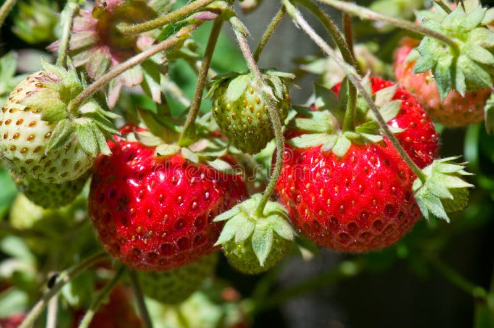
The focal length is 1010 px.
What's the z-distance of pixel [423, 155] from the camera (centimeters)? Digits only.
20.2
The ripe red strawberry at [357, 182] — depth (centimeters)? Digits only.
19.6
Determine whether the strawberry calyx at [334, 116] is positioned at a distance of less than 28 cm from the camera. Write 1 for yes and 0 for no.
1
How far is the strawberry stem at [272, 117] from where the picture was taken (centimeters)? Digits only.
18.3
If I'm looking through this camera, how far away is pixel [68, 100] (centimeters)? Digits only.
18.9
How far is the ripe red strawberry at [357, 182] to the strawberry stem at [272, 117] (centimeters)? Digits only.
2.4
